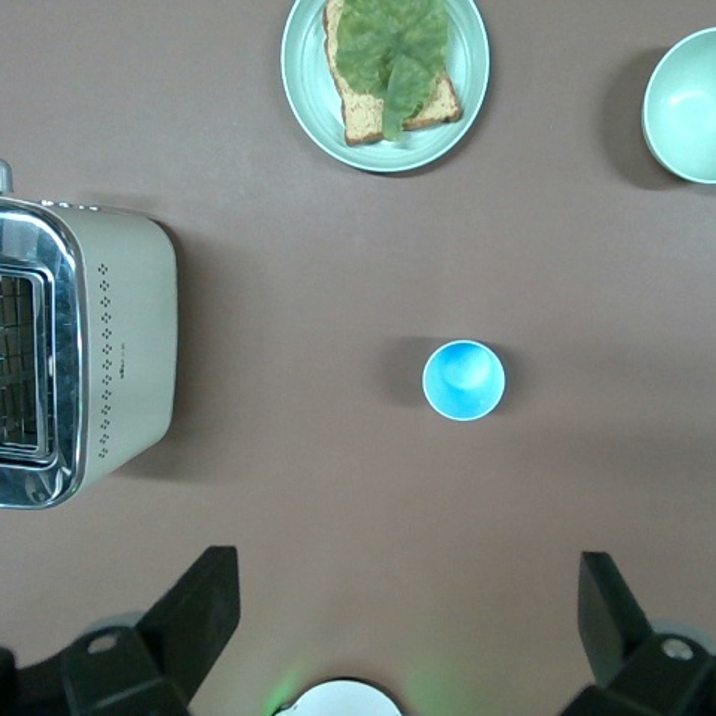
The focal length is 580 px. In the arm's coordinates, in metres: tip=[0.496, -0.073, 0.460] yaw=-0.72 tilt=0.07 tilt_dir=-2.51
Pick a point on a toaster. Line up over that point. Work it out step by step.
Toaster: at (69, 282)
Where the gripper would land: (442, 357)
Gap right in the image ≈ -0.283 m
Gap up in the image ≈ 0.087 m
Image right, in the arm's axes = (cos(yaw), sin(yaw)) = (cos(-0.72), sin(-0.72)) = (0.752, -0.659)
Image up, in the arm's axes = (-sin(yaw), cos(yaw)) = (0.659, 0.752)
Move = gap right × image right + gap up × image up = -0.283 × (0.752, -0.659) + 0.087 × (0.659, 0.752) = (-0.155, 0.252) m
New position = tip + move = (0.496, -0.073) + (-0.155, 0.252) = (0.341, 0.179) m
Length of the move = √((-0.155)² + 0.252²) = 0.296 m
Lined up to begin with (within 0.02 m)? 0.296 ≥ 0.02, so no
